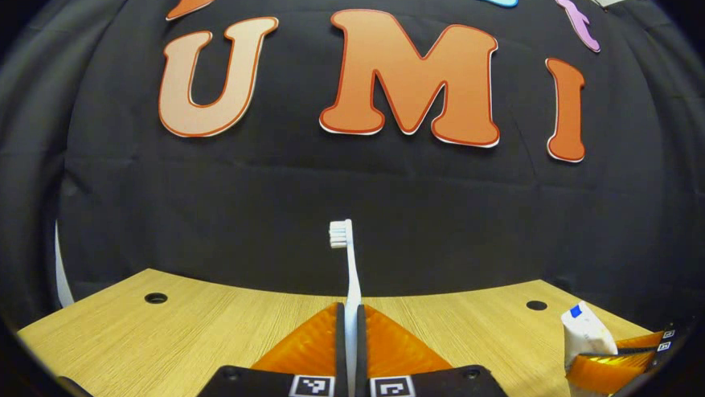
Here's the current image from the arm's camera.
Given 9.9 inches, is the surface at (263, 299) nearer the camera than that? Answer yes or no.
no
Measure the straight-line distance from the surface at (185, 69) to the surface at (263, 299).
25.5 inches
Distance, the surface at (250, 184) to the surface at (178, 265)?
13.6 inches
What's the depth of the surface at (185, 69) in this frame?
17.4 inches
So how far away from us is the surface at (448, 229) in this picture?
21.6 inches
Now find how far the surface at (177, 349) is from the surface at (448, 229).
24.2 inches
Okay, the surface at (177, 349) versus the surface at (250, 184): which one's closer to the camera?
the surface at (177, 349)
